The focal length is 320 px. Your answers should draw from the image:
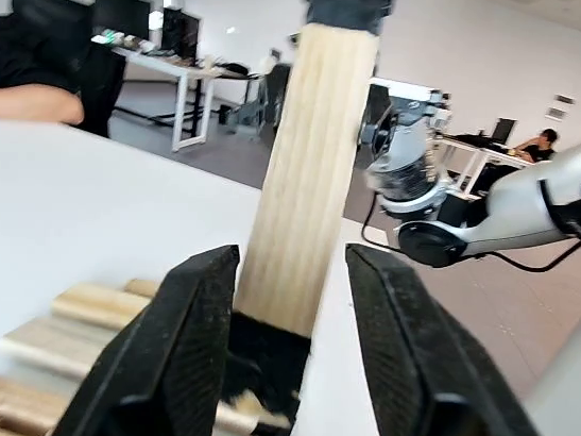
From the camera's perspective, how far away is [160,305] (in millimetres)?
63

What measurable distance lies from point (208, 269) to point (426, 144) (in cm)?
27.9

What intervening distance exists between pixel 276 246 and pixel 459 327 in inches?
2.67

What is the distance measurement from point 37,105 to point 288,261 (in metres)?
0.881

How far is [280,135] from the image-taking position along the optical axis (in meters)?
0.123

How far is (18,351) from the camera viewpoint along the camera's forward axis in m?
0.232

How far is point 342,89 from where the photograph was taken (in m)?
0.123

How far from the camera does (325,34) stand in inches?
4.97

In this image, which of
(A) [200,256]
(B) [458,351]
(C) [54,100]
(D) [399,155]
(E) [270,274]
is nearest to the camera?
(B) [458,351]

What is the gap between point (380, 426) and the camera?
0.068 meters

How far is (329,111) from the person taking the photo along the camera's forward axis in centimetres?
12.3

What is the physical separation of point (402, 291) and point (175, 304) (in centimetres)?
4.6

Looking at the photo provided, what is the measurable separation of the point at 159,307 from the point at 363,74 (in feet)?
0.354

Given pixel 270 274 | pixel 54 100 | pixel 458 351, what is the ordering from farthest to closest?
pixel 54 100 > pixel 270 274 > pixel 458 351

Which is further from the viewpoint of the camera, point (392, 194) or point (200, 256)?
point (392, 194)

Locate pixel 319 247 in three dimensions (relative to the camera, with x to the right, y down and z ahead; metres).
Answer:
(0.010, 0.011, 0.116)

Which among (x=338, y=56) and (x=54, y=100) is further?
(x=54, y=100)

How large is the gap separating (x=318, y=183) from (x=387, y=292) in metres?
0.060

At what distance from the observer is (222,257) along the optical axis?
8.4 cm

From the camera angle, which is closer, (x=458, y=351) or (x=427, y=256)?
(x=458, y=351)

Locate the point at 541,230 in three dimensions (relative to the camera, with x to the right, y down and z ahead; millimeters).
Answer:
(239, 12, 314)

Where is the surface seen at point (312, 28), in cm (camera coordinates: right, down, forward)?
(0.8, -7.2, 12.7)

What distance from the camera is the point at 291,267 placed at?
0.377 feet
